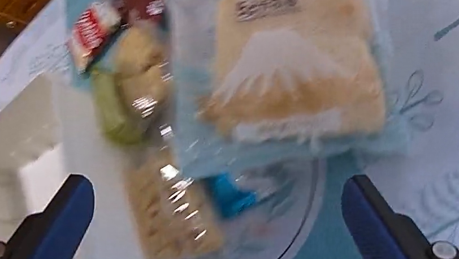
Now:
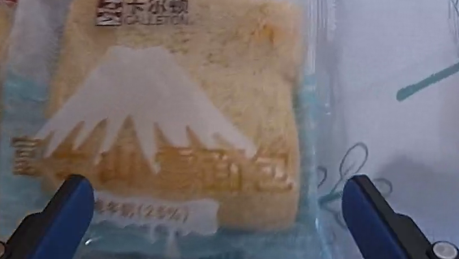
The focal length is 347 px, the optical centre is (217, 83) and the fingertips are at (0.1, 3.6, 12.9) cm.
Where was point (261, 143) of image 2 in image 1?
[357, 73]
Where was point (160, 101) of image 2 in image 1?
[293, 58]
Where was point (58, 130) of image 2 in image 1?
[230, 86]
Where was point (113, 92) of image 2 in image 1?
[262, 58]
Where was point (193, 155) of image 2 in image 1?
[319, 85]
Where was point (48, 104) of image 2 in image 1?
[216, 75]
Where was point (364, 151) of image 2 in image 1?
[420, 76]
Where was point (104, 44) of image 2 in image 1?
[248, 32]
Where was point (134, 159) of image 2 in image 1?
[284, 94]
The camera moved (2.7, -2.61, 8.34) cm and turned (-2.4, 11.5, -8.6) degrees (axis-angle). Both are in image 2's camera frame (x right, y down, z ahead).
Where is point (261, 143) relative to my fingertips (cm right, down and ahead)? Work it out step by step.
Same point in image 1: (357, 73)
Lens distortion: small
With the camera's turn undone = (357, 73) rotated by (2.4, -11.5, 8.6) degrees = (282, 74)
Parallax in y = 74 − 143 = -69 px
Pixels from centre = 74 − 83 = -9 px
Depth = (focal length × move down − pixels from centre × move ahead) ÷ parallax = (347 × (-2.61) − (-9) × 8.34) ÷ (-69) = (-905.67 − (-75.06)) ÷ (-69) = -830.61 ÷ (-69) = 12.0 cm
Right of the camera = (x − centre x) × depth ÷ focal length = (261 − 217) × 12.0 ÷ 347 = 1.5 cm
Down from the camera = (y − centre y) × depth ÷ focal length = (143 − 83) × 12.0 ÷ 347 = 2.1 cm
Offset = (right, down, depth) − fingertips = (1.5, 2.1, 12.0) − (0.1, 3.6, 12.9) = (1.4, -1.5, -0.9) cm
Between the fingers? maybe
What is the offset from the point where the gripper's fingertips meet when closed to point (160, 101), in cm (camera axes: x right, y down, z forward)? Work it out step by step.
Same point in image 1: (293, 58)
Lens distortion: small
With the camera's turn undone = (293, 58) rotated by (2.4, -11.5, 8.6) degrees = (226, 50)
Parallax in x = 226 − 160 = 66 px
Pixels from centre = 226 − 217 = 9 px
Depth = (focal length × move right − pixels from centre × move ahead) ÷ parallax = (347 × 2.7 − 9 × 8.34) ÷ 66 = (936.9 − 75.06) ÷ 66 = 861.84 ÷ 66 = 13.1 cm
Right of the camera = (x − centre x) × depth ÷ focal length = (160 − 217) × 13.1 ÷ 347 = -2.2 cm
Down from the camera = (y − centre y) × depth ÷ focal length = (101 − 83) × 13.1 ÷ 347 = 0.7 cm
Offset = (right, down, depth) − fingertips = (-2.2, 0.7, 13.1) − (0.1, 3.6, 12.9) = (-2.3, -2.9, 0.2) cm
Between the fingers? no
